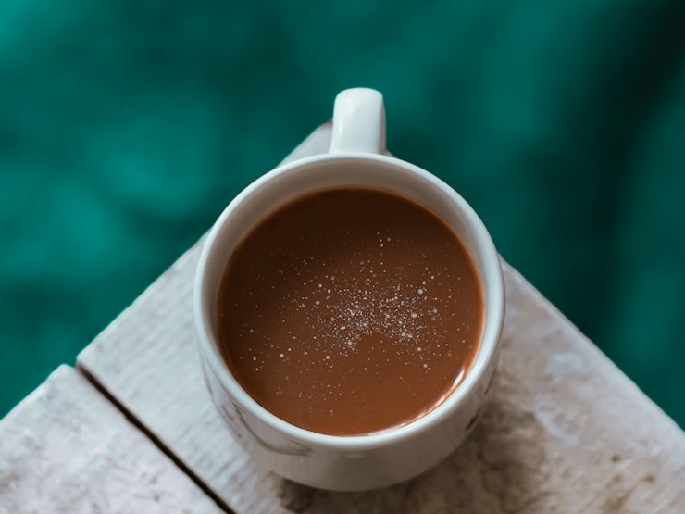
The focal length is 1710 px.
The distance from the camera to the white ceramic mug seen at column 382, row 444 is 15 in.
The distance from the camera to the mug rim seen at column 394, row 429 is 16 in.
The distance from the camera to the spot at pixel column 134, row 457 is 18 in.
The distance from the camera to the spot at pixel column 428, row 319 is 16 in.
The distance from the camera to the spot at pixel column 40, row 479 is 18 in.
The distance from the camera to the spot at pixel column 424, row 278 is 16 in.
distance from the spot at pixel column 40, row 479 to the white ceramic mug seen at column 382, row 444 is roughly 4 in
